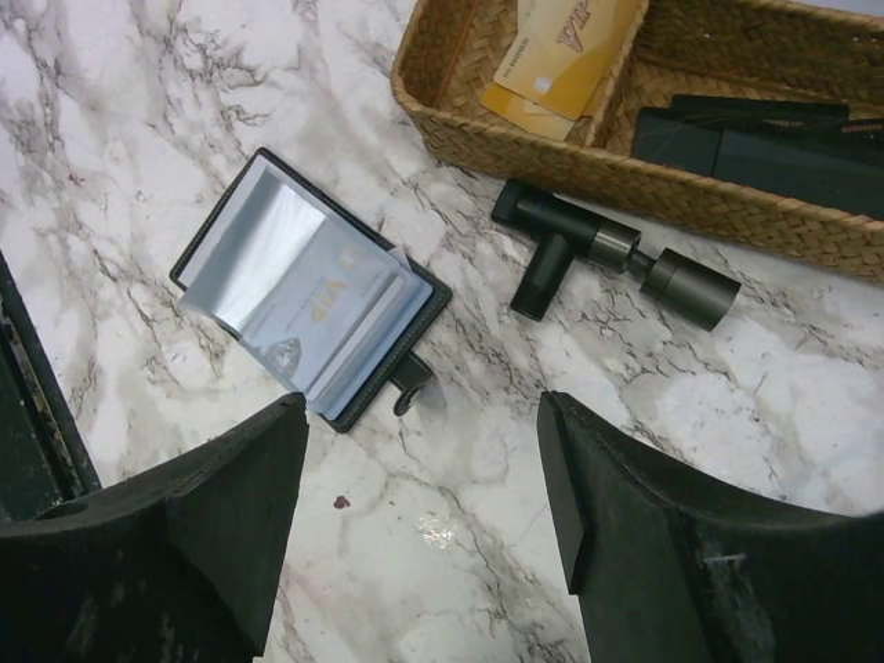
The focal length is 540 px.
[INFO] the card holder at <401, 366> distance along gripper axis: 10.3 cm
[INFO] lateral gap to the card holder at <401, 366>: left by 1.9 cm
